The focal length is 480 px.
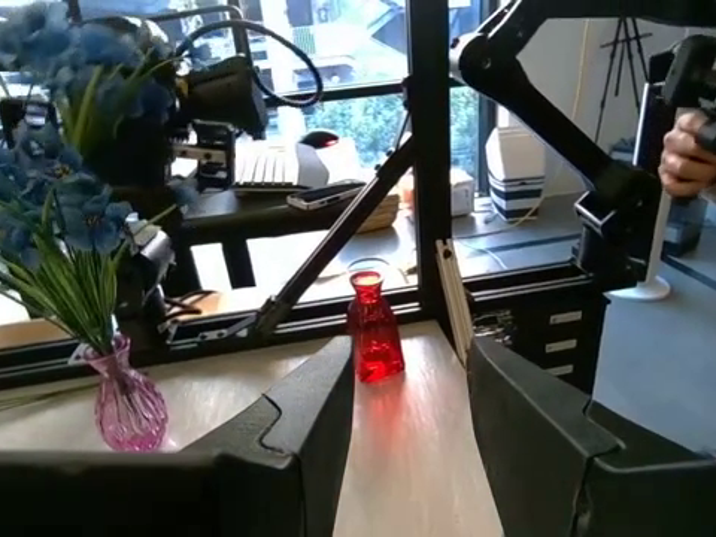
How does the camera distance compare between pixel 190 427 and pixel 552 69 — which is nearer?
pixel 190 427

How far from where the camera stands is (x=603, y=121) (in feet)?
10.461

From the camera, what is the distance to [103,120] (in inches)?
13.77

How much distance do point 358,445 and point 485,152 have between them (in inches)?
120.14

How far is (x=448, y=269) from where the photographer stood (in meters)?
0.574

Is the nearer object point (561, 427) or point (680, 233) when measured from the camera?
point (561, 427)

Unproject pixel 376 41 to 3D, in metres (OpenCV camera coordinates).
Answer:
(0.116, -1.401, 2.977)

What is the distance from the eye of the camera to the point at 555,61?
9.656ft

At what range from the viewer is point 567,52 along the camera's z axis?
9.629 ft

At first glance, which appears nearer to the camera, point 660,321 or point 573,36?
point 660,321

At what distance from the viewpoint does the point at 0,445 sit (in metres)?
0.489

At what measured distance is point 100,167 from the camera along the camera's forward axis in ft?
1.171

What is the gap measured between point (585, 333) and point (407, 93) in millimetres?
411

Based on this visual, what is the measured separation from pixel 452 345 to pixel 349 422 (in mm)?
497

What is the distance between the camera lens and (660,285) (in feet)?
8.369

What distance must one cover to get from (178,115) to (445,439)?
0.369 metres

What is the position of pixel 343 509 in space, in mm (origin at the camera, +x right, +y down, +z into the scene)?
(-11, 193, 384)

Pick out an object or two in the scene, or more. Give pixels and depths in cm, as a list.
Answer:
- purple vase (129, 413): 43.5 cm
